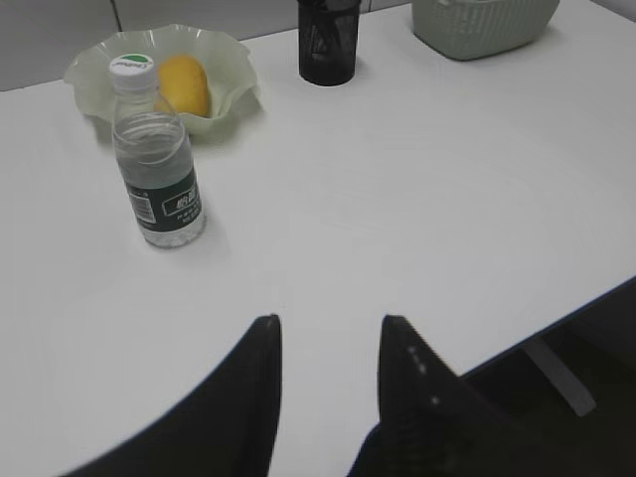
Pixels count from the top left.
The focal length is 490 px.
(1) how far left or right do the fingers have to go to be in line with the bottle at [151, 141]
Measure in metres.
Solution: From here, 0.130 m to the left.
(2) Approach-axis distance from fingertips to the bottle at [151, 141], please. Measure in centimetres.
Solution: Something like 26.7 cm.
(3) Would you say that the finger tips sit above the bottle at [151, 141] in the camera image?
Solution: No.
